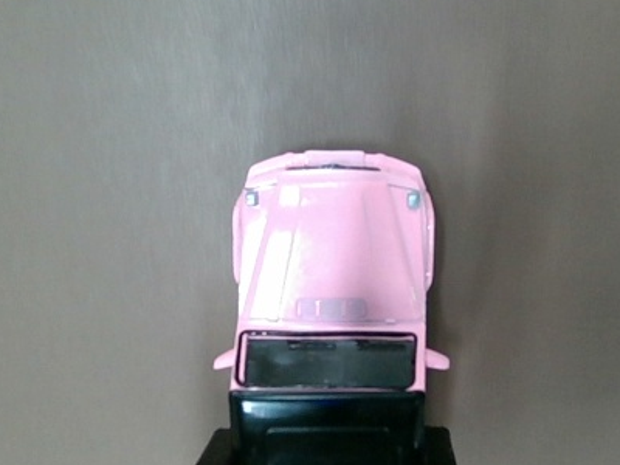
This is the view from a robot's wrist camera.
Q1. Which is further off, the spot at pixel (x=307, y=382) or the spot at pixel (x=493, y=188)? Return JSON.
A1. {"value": "spot at pixel (x=493, y=188)"}

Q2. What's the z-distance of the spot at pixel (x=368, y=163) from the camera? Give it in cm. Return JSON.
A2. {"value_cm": 15.7}

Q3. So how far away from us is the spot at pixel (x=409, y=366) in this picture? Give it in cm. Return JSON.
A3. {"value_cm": 13.3}

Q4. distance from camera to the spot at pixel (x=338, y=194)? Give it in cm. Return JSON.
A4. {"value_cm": 14.4}

